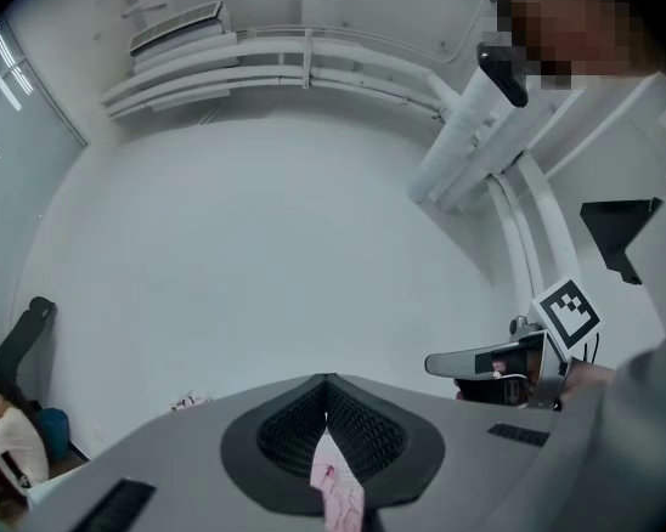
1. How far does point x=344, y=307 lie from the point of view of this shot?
It's 71.1cm away.
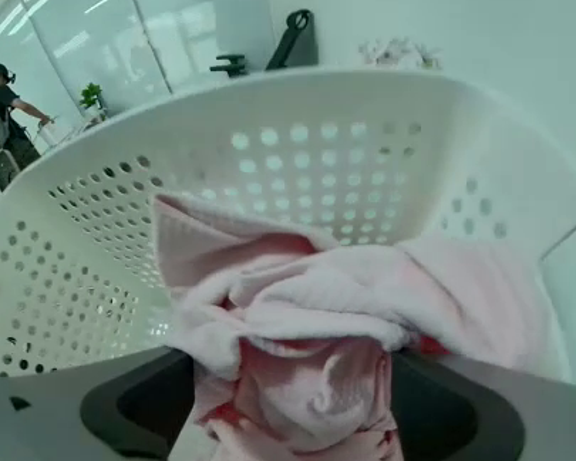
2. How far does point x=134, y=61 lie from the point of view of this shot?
It's 150.5cm away.
